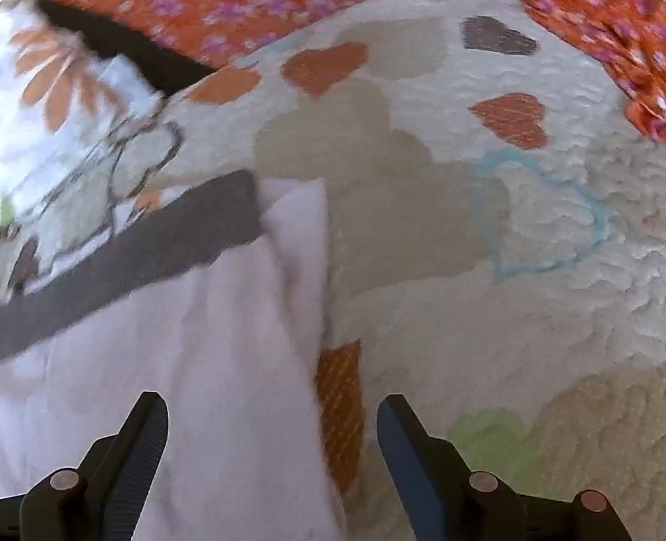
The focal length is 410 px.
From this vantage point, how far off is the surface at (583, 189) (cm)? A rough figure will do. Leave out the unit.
22
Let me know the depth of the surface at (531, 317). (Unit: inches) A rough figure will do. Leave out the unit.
8
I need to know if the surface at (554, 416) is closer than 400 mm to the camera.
yep
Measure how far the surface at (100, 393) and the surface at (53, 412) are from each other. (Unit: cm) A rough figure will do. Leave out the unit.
6
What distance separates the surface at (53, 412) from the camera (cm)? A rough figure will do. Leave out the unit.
24
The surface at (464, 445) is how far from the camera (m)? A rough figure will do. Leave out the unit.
0.17
